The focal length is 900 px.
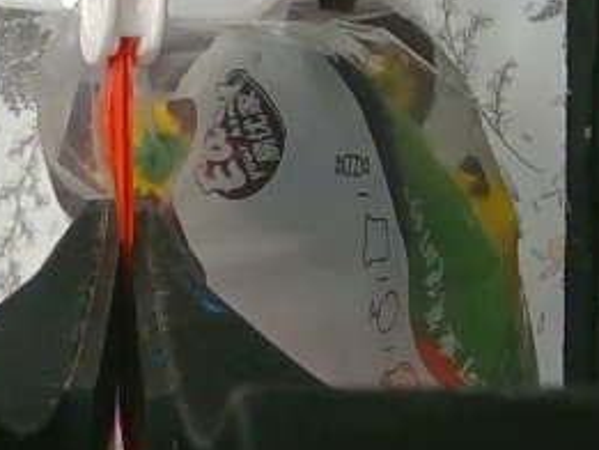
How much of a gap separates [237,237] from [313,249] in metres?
0.018

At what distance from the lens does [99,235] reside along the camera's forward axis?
124 mm

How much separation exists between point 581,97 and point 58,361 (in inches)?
14.55

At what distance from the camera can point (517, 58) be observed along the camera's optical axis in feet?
1.373

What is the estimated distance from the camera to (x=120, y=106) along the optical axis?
0.125 m

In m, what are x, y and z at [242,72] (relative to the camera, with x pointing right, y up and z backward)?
(-0.011, 0.028, -0.166)

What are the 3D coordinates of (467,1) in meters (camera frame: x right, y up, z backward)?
(0.075, 0.103, -0.422)

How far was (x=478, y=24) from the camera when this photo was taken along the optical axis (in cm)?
42.1

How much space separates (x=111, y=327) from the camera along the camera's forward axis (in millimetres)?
93

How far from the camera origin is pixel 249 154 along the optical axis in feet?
0.545

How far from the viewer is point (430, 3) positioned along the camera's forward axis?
1.397 feet

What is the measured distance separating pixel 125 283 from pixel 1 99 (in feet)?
1.332

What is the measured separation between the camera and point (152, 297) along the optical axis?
101 mm

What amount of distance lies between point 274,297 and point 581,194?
0.279 metres

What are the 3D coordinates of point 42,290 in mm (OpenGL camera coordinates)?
(-29, -8, -101)

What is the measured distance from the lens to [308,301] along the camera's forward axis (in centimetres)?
17.7
